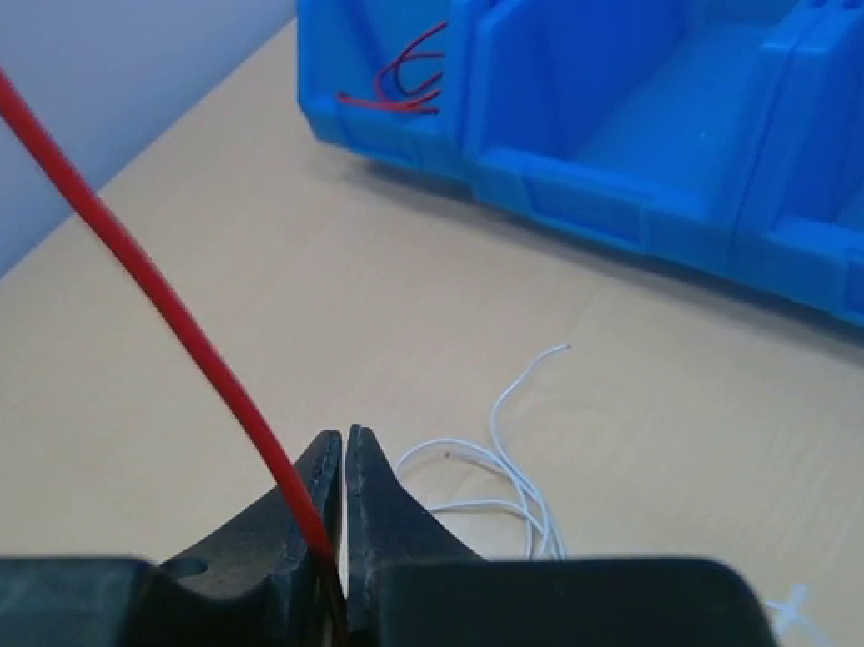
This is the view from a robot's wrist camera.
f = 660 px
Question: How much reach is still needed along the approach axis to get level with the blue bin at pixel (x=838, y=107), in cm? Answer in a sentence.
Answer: The forward distance from the fingertips along the gripper's pointing direction to the blue bin at pixel (x=838, y=107) is 15.6 centimeters.

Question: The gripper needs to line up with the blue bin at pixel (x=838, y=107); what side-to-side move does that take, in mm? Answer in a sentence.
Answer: Measured sideways from the fingers, the position of the blue bin at pixel (x=838, y=107) is 188 millimeters right.

